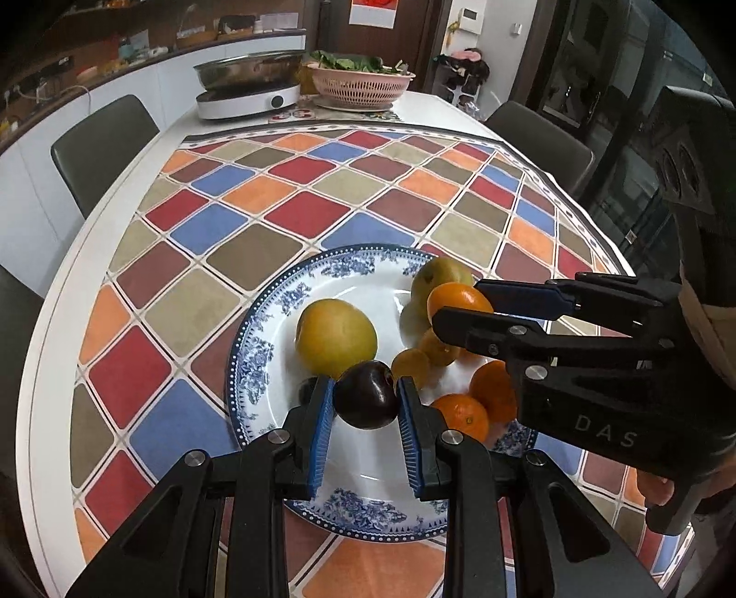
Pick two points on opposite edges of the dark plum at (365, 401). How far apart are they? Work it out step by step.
Real size ≈ 2.8 cm
Opposite edges: (358, 363), (371, 429)
Apparent size = sqrt((371 - 358)^2 + (429 - 363)^2) = 67 px
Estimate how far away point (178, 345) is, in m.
0.177
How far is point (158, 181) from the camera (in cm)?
30.4
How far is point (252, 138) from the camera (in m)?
0.392
